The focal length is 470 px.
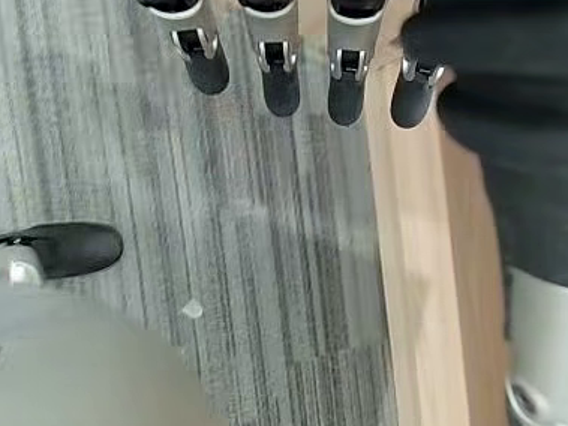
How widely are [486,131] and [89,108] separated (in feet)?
1.99

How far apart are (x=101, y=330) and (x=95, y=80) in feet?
1.66

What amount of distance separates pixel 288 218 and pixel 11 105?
0.38m

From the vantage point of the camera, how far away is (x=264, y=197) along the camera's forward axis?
696 mm

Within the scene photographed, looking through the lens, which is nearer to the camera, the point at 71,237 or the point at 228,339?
the point at 71,237

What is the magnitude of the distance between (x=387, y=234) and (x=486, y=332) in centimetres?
25.3

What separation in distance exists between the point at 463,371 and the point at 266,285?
0.38 metres

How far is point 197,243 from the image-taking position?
0.65 meters

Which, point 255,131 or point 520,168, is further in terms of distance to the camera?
point 255,131

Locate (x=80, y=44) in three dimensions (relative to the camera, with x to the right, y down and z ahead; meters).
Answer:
(-0.247, -0.205, 0.595)

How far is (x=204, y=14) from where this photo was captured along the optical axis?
13.9 cm

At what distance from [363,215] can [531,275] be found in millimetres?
713

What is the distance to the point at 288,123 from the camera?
2.357ft

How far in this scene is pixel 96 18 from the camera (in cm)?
60.4

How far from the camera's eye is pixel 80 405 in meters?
0.13

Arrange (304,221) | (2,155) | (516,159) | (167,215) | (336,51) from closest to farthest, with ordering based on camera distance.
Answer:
(516,159) < (336,51) < (2,155) < (167,215) < (304,221)

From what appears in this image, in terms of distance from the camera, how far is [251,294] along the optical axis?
0.68 meters

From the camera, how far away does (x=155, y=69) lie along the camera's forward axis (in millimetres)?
633

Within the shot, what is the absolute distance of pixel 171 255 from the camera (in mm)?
631

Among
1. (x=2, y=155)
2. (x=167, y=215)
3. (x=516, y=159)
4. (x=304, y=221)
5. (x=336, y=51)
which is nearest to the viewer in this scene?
(x=516, y=159)

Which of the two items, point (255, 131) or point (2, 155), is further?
point (255, 131)

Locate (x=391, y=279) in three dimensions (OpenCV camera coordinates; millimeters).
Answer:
(180, 111, 761)

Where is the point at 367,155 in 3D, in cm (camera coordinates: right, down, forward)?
(14.3, -9.7, 78.4)
